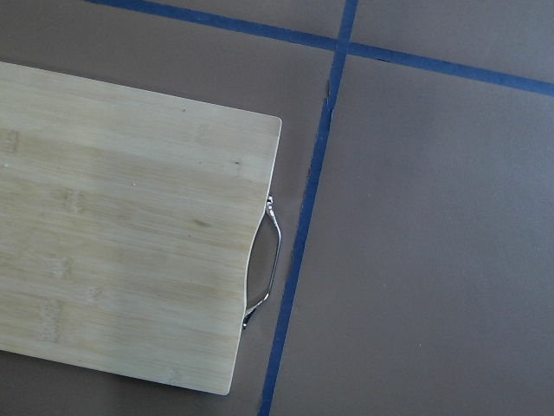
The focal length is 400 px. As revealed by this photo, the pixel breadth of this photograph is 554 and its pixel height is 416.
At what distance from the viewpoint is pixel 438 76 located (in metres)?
0.344

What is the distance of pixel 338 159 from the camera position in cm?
34.8

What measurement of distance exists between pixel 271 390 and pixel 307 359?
0.043 metres

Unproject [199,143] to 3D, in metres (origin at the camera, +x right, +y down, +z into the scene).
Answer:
(-0.066, -0.053, 0.338)

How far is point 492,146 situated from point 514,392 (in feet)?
0.718

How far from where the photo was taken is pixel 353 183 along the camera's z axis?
13.74 inches

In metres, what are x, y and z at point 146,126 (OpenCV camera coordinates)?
(-0.111, -0.068, 0.338)

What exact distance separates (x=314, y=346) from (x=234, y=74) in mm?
248

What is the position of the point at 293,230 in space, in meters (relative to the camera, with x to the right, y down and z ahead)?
(0.013, 0.021, 0.351)

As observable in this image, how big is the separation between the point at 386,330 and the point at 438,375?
0.203ft

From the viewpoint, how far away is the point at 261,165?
33.8 centimetres

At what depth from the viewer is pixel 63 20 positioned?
1.133 ft

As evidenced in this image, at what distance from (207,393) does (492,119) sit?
0.346 meters

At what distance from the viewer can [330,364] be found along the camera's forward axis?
35.6 cm

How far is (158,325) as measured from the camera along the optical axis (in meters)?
0.345

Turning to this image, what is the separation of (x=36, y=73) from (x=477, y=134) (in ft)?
1.249

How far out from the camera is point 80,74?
1.137 feet

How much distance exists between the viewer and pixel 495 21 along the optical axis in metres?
0.342
